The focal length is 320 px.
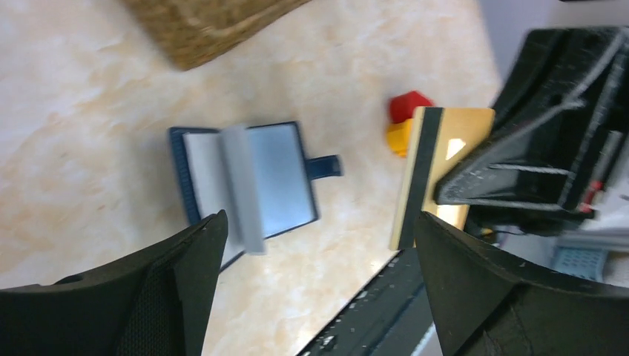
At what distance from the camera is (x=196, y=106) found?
26.7 centimetres

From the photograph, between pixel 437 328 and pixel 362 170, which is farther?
pixel 362 170

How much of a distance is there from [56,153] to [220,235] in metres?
0.153

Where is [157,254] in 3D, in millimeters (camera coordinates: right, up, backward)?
(-47, -22, -93)

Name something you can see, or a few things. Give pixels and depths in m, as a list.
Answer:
- gold credit card (438, 147): 0.171 m
- card holder (274, 185): 0.293 m

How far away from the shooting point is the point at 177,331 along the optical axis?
3.84 inches

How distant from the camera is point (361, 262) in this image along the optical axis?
370mm

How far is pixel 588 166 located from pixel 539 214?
28.6 centimetres

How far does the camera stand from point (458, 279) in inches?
3.98

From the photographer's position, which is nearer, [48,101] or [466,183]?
[466,183]

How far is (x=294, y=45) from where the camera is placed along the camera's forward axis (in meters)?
0.335

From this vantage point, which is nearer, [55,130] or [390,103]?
[55,130]

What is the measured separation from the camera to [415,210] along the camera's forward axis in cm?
18.1

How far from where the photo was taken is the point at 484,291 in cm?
8.5

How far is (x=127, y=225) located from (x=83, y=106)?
0.288ft

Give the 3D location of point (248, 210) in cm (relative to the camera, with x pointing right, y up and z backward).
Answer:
(-5.2, -2.3, -23.2)

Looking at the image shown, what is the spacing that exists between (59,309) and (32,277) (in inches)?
7.80

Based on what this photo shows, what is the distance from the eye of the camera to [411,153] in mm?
168
